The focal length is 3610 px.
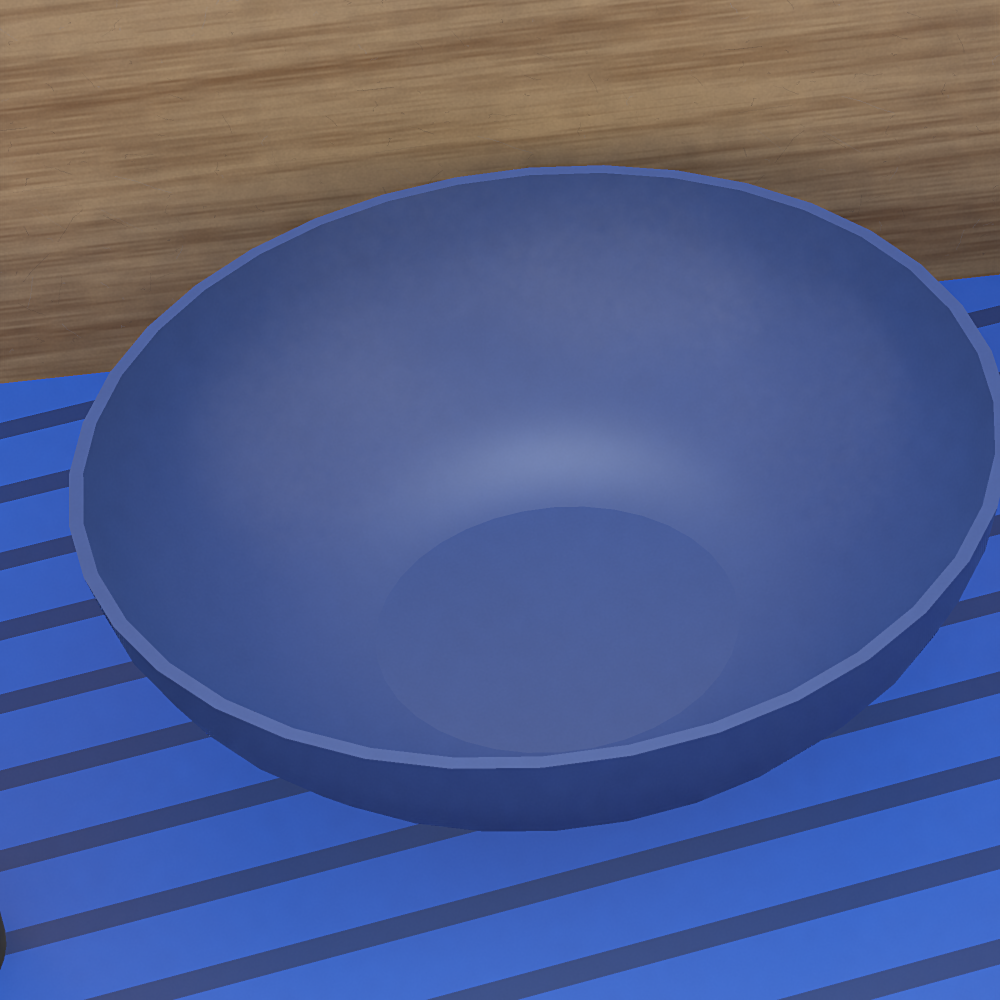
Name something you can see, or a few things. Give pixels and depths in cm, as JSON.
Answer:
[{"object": "bowl", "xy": [541, 492], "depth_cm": 81.6}]

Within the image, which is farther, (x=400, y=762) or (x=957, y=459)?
(x=957, y=459)

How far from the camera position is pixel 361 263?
82.2 cm

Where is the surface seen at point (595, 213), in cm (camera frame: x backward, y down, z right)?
(-82.4, -6.5, 2.2)

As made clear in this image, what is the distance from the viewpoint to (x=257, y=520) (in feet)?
2.622

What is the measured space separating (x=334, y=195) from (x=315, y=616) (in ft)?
0.365

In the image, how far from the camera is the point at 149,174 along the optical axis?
2.748 feet

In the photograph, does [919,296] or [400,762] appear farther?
[919,296]

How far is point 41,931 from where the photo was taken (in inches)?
28.84

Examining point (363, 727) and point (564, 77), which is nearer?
point (363, 727)

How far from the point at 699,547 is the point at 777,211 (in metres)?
0.077

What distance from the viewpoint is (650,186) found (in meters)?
0.817

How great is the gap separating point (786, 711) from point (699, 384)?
153 millimetres

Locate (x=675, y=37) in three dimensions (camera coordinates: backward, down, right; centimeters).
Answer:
(-82.1, -10.5, 4.0)

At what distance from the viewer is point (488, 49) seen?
821 mm

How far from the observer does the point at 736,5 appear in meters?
0.817

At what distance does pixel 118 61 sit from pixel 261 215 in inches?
2.10

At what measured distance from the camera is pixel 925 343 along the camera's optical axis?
0.780m
